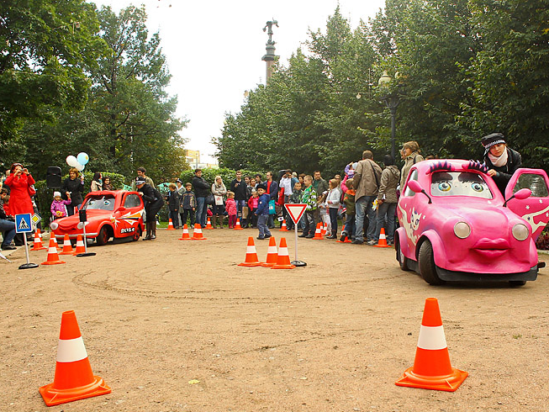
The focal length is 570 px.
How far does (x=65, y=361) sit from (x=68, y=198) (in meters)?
16.8

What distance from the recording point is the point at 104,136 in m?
40.7

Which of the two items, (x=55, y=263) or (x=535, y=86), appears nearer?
(x=55, y=263)

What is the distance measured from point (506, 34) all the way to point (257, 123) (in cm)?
2987

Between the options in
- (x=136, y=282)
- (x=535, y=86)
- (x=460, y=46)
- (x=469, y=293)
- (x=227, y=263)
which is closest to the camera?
(x=469, y=293)

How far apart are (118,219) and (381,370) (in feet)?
43.3

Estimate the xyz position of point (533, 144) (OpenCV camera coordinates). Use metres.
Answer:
(7.36, -1.76, 16.04)

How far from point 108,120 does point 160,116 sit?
3.90 metres

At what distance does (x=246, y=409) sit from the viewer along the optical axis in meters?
3.62

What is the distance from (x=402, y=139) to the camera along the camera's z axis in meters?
25.1

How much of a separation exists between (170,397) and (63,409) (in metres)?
0.68

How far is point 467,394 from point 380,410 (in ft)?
2.16

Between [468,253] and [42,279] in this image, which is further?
[42,279]

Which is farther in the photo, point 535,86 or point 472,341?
point 535,86

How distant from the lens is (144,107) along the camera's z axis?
42358mm

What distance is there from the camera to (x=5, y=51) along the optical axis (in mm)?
23049

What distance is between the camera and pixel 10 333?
5990 millimetres

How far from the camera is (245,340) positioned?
17.5ft

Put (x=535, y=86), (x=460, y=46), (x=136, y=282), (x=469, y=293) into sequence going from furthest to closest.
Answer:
(x=460, y=46)
(x=535, y=86)
(x=136, y=282)
(x=469, y=293)

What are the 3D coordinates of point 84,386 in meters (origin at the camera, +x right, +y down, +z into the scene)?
(-1.32, 1.25, 3.98)

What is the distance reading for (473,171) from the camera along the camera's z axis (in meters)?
9.08

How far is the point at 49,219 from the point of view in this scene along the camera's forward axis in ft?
79.7

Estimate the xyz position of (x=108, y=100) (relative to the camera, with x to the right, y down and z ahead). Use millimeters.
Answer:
(-12089, -7668, 41657)
